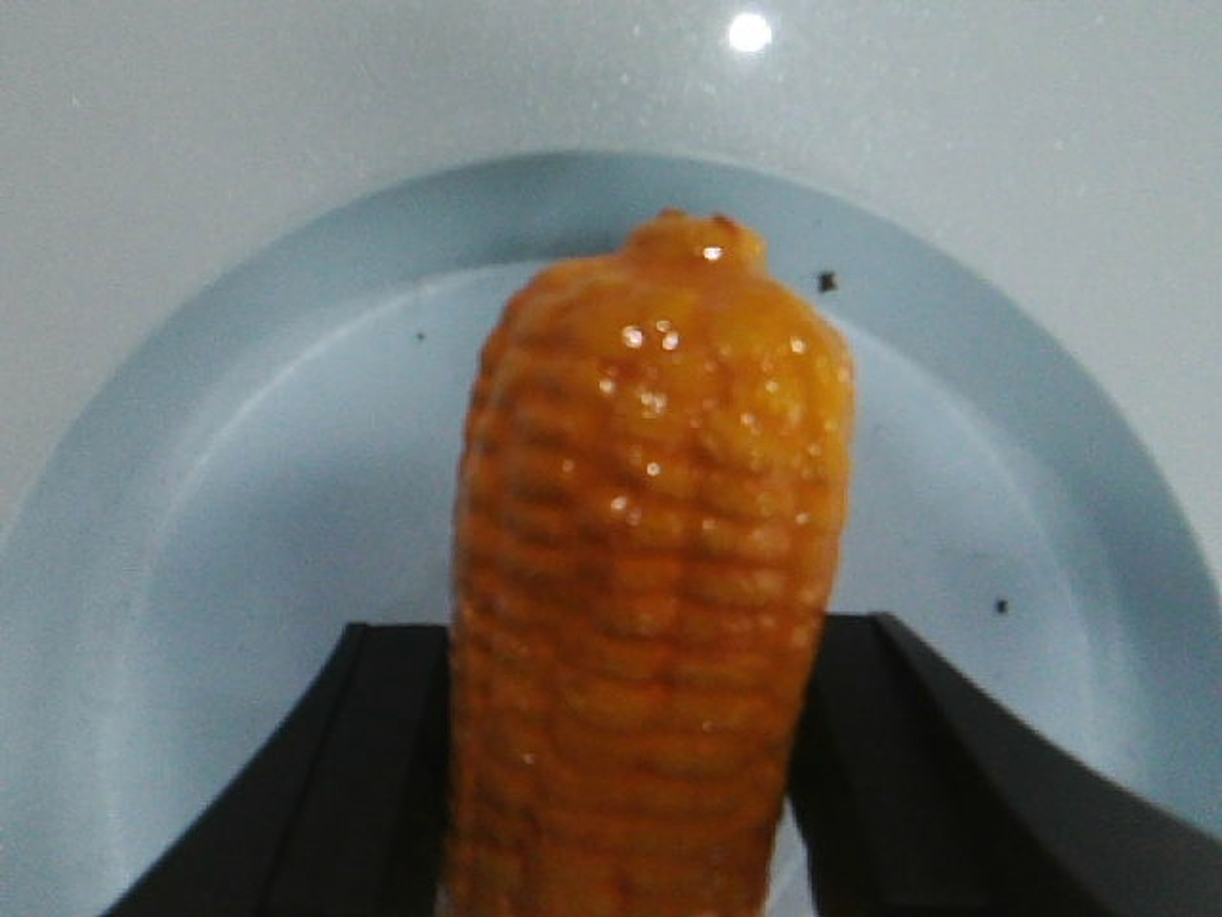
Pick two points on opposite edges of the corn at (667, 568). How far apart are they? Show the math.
True size ≈ 3.9 cm
Edges: (456, 557), (833, 578)
Size in the image = √((833 − 456)² + (578 − 557)²) = 378 px
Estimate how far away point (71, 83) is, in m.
0.164
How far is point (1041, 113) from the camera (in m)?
0.162
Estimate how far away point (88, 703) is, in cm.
14.6
